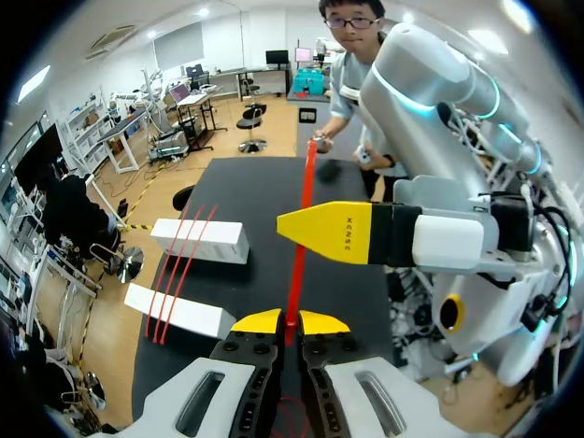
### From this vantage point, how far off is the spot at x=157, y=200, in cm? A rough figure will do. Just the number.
185

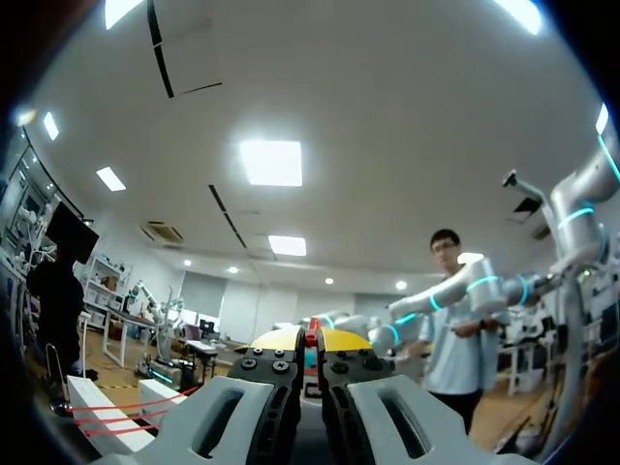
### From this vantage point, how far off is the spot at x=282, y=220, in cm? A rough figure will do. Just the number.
290

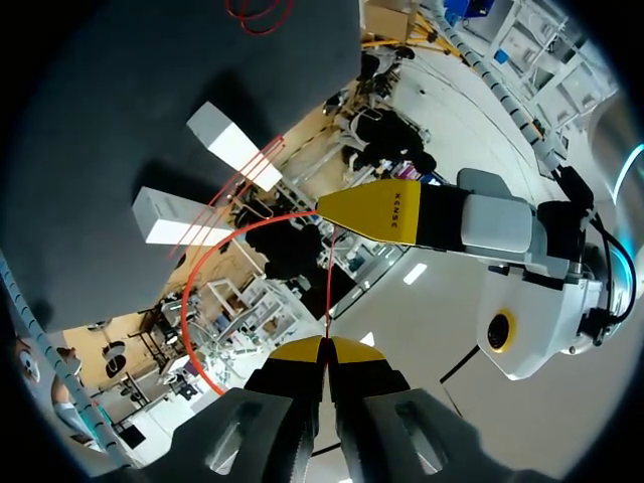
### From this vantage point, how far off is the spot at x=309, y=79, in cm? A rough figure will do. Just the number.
43

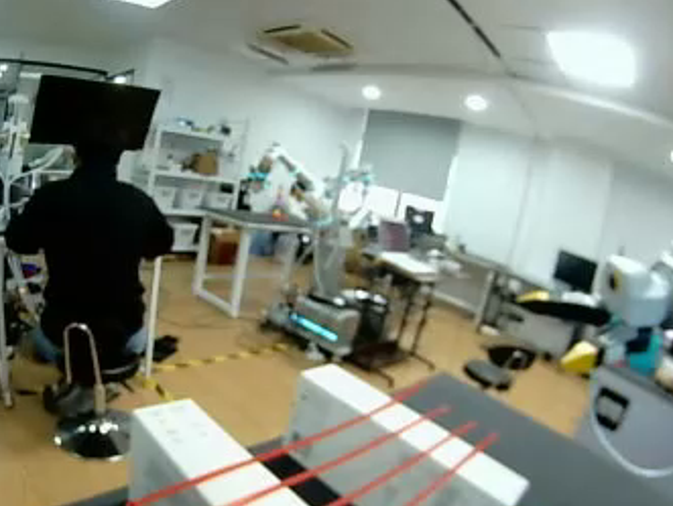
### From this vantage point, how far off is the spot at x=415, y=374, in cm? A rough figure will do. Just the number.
299

